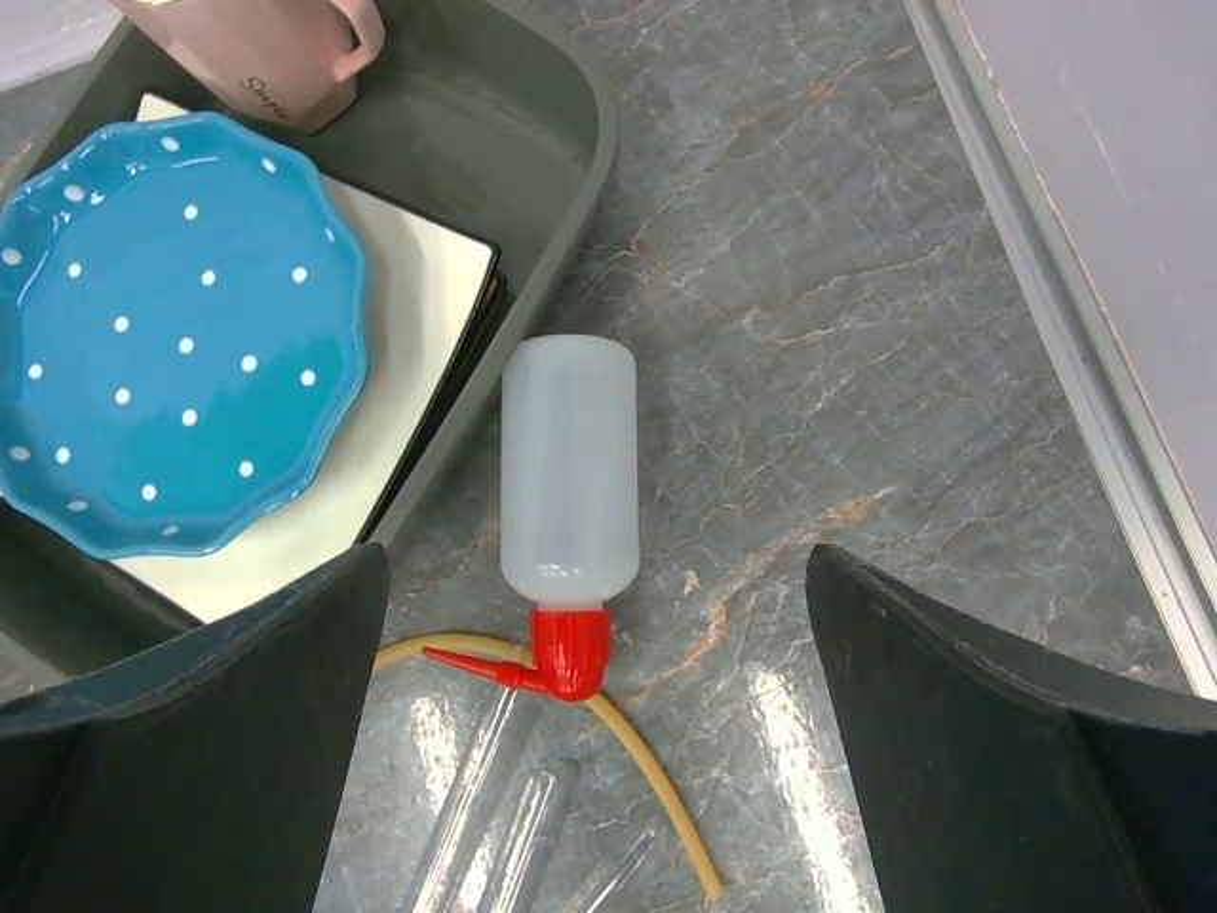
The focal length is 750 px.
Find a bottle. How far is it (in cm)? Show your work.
Pixel: (567, 533)
Edges: (513, 684), (606, 341)
Size in the image = √((606 − 513)² + (684 − 341)²) = 355 px
Physical size ≈ 14.6 cm
Depth = focal length × physical size / size in the image = 750 × 14.6 / 355 = 30.8 cm
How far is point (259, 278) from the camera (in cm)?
33.1
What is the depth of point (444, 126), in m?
0.387
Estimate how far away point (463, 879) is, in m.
0.331
